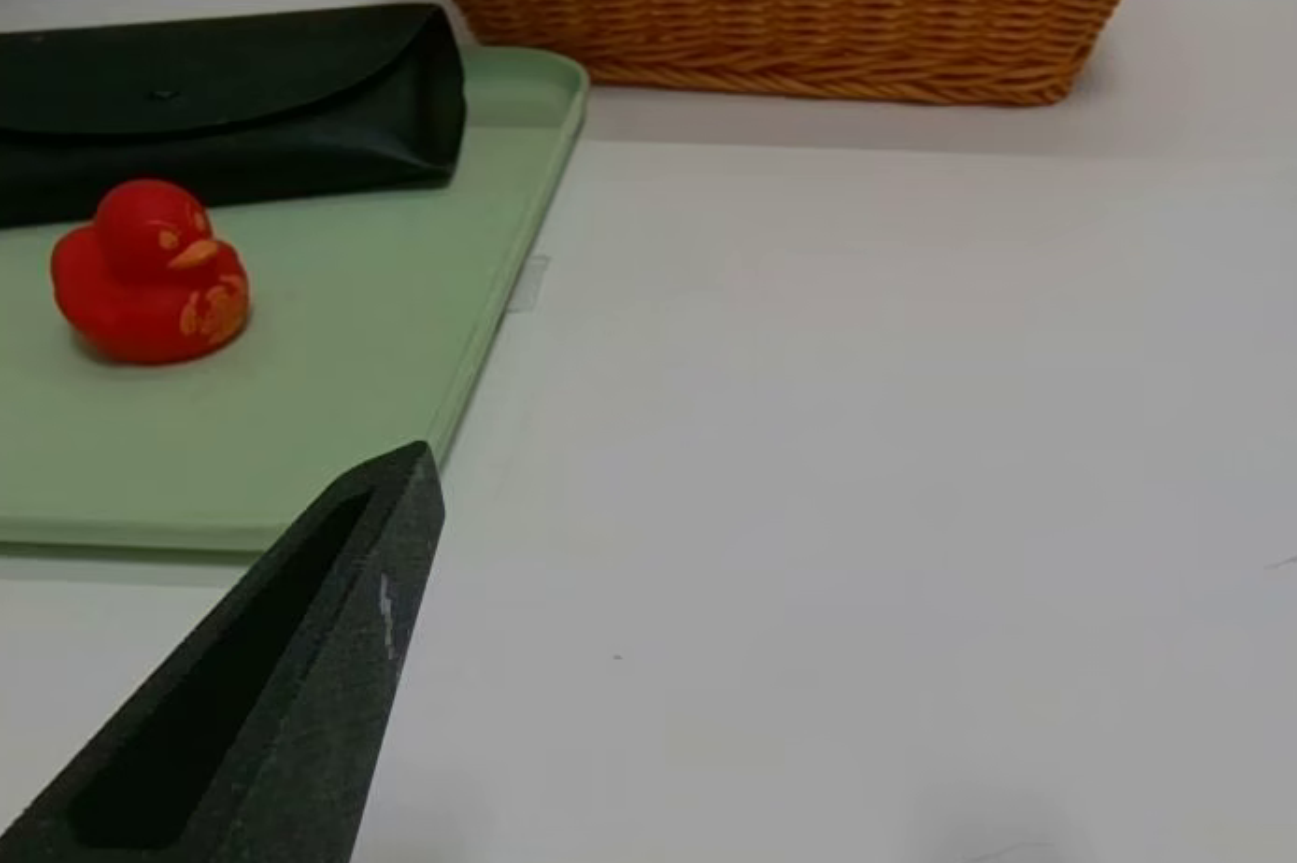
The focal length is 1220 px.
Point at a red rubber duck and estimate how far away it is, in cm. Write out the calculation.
Location: (150, 279)
Endpoints: (78, 333), (211, 236)
Span in the image = sqrt((211 - 78)^2 + (333 - 236)^2) = 165 px
True span ≈ 4.1 cm
Depth = focal length * true span / span in the image = 1220 * 4.1 / 165 = 30.3 cm
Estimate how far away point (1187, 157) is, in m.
0.41
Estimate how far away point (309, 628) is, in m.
0.09
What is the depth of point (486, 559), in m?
0.26
